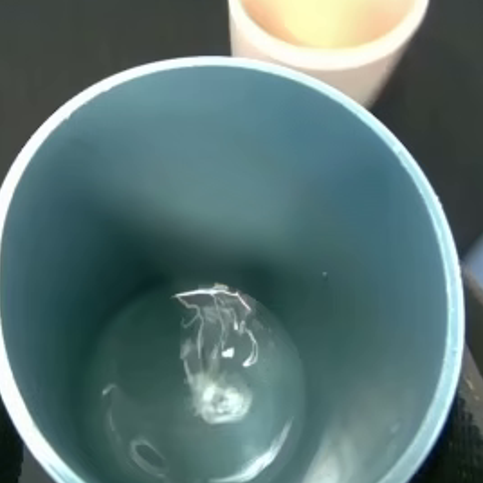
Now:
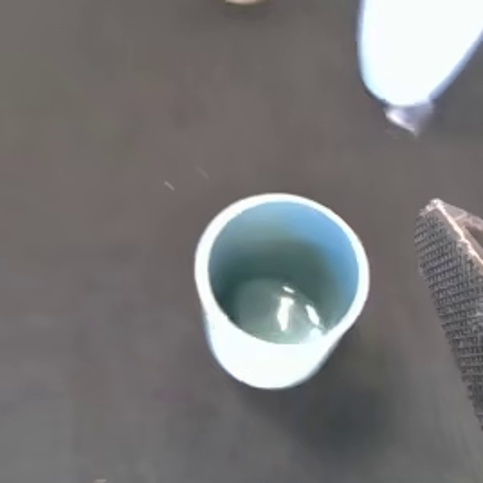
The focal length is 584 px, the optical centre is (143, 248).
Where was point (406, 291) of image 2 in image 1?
out of view
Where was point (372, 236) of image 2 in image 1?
out of view
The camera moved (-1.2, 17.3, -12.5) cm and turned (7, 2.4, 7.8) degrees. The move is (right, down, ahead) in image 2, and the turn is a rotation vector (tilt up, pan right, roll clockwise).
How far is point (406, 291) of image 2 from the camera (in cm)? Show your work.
In image 1: out of view, so can't triangulate
Depth by eye: about 33.3 cm
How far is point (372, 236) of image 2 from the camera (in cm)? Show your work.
In image 1: out of view, so can't triangulate
Depth by eye: about 35.2 cm
